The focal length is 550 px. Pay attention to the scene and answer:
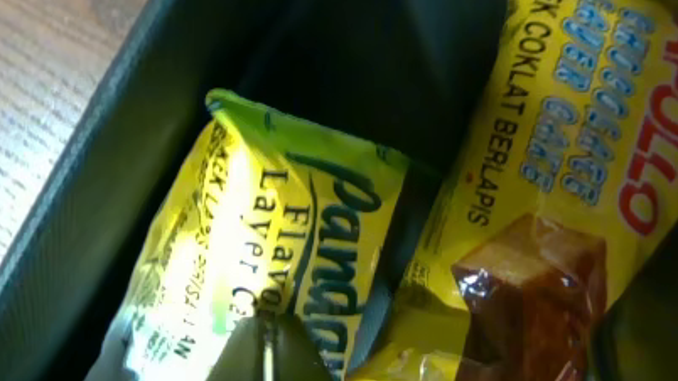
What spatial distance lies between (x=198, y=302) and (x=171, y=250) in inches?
0.47

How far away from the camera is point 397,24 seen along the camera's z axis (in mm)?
122

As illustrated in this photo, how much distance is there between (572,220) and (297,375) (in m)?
0.057

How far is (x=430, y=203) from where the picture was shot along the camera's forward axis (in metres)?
0.124

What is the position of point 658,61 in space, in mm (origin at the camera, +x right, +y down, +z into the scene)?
(56, -23, 103)

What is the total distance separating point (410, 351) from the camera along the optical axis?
111 mm

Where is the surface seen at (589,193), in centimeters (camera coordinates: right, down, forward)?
(4.2, 0.0, 10.1)

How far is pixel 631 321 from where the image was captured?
4.41 inches

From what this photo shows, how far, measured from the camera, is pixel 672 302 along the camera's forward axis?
0.109 meters

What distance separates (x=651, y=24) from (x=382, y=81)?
0.166 feet

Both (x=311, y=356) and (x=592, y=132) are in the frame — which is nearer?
(x=311, y=356)

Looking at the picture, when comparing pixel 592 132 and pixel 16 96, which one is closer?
pixel 592 132

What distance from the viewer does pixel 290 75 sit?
0.124 metres

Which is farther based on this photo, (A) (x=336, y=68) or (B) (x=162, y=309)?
(A) (x=336, y=68)

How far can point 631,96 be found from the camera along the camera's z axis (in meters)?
0.102

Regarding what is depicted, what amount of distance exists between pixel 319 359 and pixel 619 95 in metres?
0.070

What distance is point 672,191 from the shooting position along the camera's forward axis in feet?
0.334

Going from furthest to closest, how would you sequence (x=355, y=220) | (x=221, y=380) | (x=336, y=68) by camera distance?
(x=336, y=68) → (x=355, y=220) → (x=221, y=380)

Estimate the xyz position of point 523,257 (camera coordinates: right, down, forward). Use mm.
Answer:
(32, 12, 104)

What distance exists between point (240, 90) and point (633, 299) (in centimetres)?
9.0

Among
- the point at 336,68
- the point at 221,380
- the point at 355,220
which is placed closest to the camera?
the point at 221,380

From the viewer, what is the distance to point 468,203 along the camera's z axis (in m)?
0.111

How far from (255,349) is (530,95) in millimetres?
66
